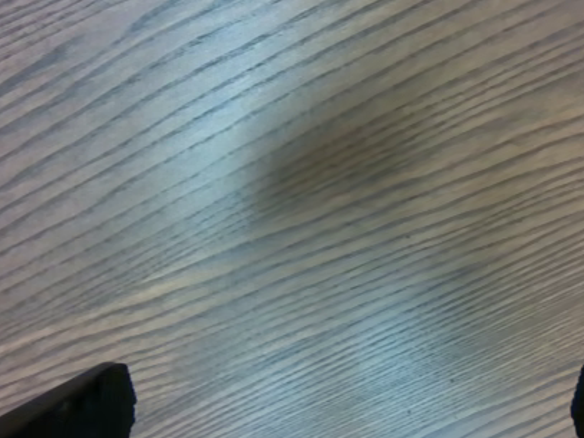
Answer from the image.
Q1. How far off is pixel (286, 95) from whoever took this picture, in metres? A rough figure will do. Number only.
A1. 0.23

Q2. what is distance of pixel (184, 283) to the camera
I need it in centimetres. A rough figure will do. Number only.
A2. 26

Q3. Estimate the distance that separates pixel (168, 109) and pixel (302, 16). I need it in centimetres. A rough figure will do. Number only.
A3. 8

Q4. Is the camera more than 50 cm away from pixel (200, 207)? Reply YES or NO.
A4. NO

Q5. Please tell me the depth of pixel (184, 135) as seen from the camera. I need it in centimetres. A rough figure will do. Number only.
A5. 24

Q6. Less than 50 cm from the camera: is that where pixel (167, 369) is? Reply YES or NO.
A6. YES

